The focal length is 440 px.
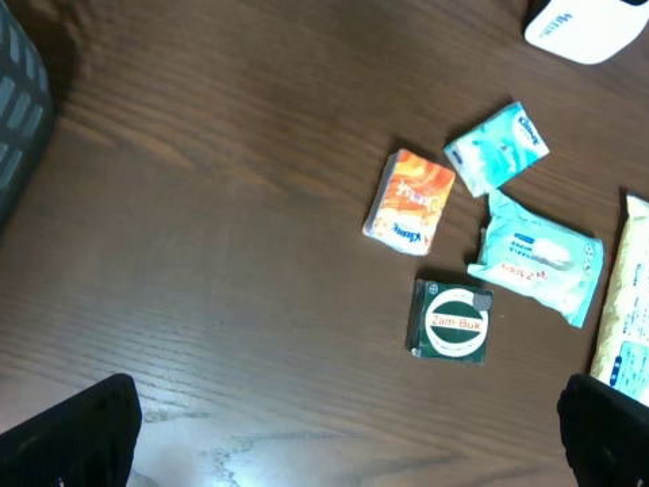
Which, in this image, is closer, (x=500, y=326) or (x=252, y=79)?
(x=252, y=79)

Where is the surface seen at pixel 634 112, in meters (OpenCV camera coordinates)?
(0.311, -0.131, 0.422)

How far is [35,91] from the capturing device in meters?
0.281

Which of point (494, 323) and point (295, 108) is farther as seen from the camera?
point (494, 323)

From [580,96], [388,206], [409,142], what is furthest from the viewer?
[580,96]

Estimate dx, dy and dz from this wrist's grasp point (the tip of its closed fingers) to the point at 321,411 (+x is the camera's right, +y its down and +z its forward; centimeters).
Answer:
(-0.6, 10.4, 26.4)

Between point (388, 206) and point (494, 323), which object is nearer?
point (388, 206)

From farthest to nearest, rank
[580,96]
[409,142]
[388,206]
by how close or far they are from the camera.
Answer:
[580,96] → [409,142] → [388,206]

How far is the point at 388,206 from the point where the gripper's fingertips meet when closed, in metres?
0.262

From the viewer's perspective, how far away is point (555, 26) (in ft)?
1.225

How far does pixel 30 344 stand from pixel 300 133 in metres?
0.256

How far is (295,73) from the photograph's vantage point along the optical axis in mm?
363

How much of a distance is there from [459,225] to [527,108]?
131mm

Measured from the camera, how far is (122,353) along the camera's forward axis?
1.098ft

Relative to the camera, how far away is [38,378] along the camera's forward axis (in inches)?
12.78

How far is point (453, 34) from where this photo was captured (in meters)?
0.389

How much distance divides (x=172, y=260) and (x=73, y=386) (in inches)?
4.51

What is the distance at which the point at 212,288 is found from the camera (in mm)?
347

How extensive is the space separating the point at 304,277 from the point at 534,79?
11.20 inches

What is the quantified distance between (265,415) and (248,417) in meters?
0.014

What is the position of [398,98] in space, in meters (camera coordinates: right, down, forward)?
(0.064, -0.126, 0.378)

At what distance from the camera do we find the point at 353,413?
36.4cm

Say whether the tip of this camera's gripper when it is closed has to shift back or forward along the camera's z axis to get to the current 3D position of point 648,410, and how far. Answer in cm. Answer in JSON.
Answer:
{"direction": "back", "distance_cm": 2.4}

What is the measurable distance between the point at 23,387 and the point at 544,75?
1.660ft

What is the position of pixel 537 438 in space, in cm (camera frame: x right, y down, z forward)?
(19.7, 18.1, 39.3)

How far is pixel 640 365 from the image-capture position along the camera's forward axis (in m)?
0.385

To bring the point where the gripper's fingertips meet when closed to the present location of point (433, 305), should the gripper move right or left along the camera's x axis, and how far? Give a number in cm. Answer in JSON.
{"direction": "right", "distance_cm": 8.5}
